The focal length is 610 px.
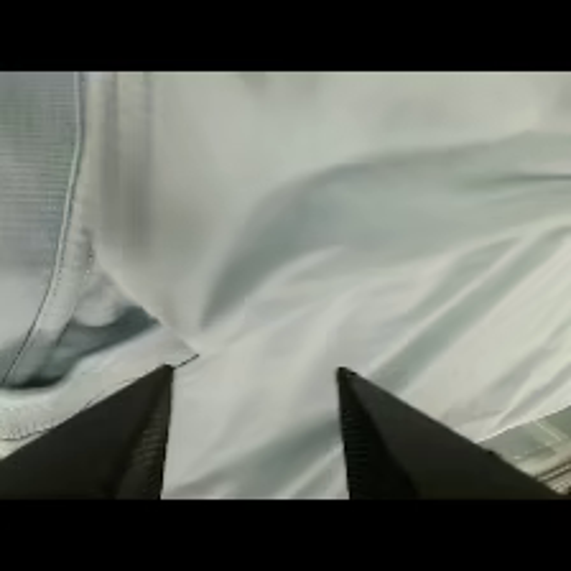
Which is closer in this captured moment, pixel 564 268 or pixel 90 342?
pixel 90 342

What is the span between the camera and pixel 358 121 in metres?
0.198

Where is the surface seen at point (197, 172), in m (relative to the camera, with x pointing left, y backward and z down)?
(0.020, -0.181, -0.036)

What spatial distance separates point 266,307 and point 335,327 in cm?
4.6

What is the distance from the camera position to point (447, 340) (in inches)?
13.08

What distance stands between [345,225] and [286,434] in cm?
13.0

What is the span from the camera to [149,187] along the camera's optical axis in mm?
176

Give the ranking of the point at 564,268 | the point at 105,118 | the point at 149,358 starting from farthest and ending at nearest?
the point at 564,268
the point at 149,358
the point at 105,118

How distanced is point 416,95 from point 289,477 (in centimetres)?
22.6

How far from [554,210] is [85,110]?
234 millimetres

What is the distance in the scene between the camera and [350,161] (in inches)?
8.21

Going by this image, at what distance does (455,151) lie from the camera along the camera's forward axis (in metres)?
0.232

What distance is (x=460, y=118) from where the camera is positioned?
0.221 metres

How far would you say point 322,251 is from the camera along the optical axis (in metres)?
0.233

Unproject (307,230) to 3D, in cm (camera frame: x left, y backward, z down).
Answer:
(-1.5, -22.1, -2.3)

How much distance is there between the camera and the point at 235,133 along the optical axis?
178mm

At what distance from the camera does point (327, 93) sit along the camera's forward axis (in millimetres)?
185

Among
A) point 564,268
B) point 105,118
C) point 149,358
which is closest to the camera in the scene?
point 105,118

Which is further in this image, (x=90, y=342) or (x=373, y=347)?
(x=373, y=347)

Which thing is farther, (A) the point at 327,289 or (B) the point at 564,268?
(B) the point at 564,268

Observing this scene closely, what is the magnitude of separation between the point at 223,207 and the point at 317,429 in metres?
0.170

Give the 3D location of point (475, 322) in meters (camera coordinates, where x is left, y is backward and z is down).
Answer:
(-0.114, -0.333, 0.015)

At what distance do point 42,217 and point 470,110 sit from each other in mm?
152
